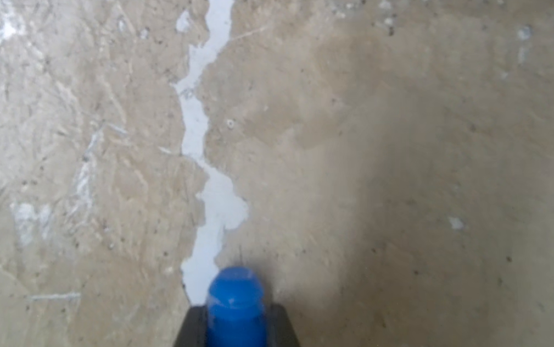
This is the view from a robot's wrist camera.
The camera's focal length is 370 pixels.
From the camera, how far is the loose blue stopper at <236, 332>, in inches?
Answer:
About 3.5 inches.
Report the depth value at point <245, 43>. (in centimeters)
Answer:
About 9.3 centimeters.
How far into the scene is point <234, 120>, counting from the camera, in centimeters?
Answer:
About 9.6 centimeters.
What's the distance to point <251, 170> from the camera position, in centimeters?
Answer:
About 10.0 centimeters.
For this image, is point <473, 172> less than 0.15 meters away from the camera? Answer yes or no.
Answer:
Yes.
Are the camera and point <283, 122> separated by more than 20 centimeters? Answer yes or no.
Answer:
No.
